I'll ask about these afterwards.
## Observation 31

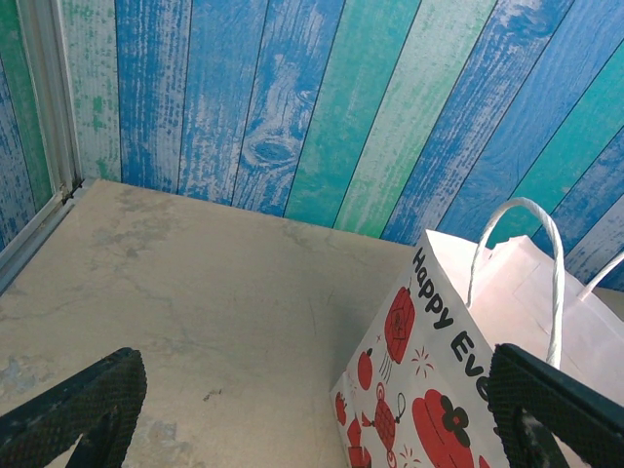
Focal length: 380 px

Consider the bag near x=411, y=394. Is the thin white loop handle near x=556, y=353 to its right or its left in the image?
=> right
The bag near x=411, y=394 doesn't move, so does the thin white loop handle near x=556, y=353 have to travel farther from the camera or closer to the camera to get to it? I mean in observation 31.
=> farther
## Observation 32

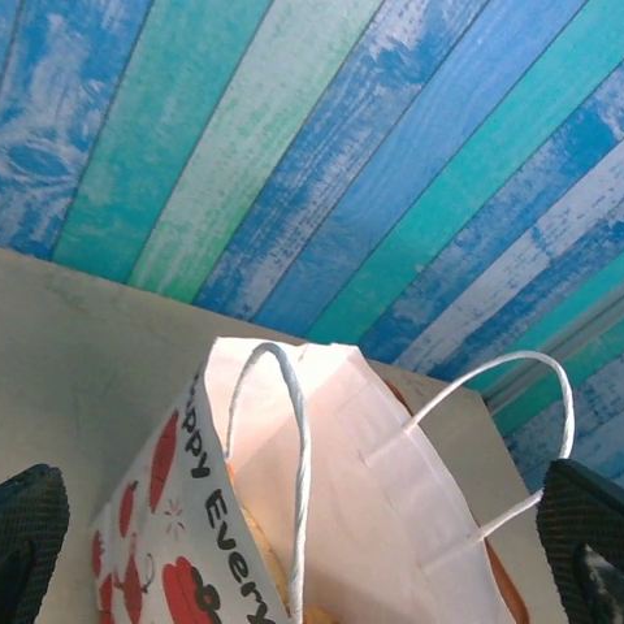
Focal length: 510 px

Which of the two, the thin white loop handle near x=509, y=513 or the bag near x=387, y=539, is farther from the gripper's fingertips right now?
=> the bag
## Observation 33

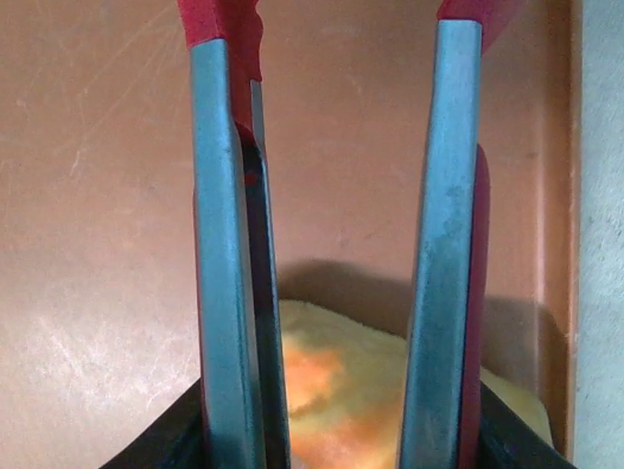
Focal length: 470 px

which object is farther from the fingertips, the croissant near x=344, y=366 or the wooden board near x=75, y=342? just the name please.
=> the wooden board
